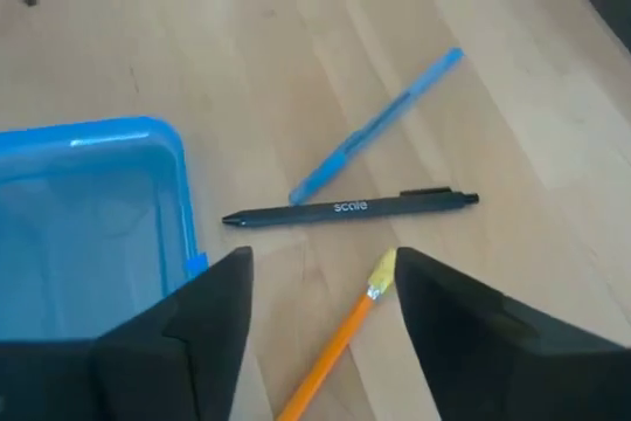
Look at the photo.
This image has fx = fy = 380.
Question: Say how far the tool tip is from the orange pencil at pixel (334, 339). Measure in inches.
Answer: I estimate 4.0 inches.

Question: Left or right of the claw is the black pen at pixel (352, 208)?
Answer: Right.

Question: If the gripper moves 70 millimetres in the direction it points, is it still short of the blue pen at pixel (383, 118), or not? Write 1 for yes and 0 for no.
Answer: 1

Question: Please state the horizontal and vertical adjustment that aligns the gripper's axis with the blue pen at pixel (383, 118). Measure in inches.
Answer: Aligning the claw with the blue pen at pixel (383, 118) in the gripper's own frame takes 2.0 inches to the right and 1.0 inches up.

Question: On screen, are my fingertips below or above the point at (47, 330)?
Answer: In the shot, the fingertips are above the point at (47, 330).

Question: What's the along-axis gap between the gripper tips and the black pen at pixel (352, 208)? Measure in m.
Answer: I'd say 0.106 metres.

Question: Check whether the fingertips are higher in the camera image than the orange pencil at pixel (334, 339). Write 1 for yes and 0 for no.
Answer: 1.

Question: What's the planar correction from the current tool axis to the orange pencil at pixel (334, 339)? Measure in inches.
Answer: The gripper should go 0.5 inches to the right and 3.0 inches down.

